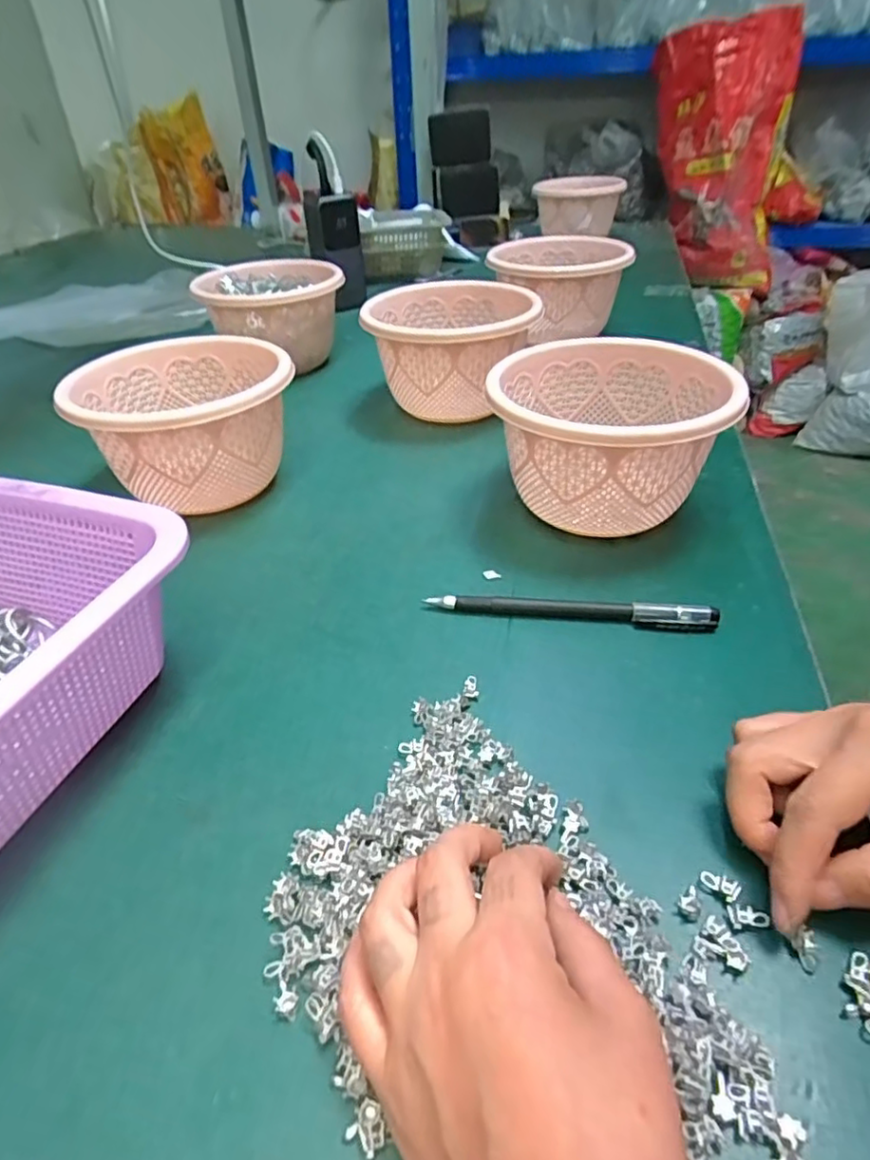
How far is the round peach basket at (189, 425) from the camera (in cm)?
43.8
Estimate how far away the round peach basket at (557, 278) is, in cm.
66.7
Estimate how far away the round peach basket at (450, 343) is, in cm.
53.5
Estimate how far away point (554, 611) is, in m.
0.331
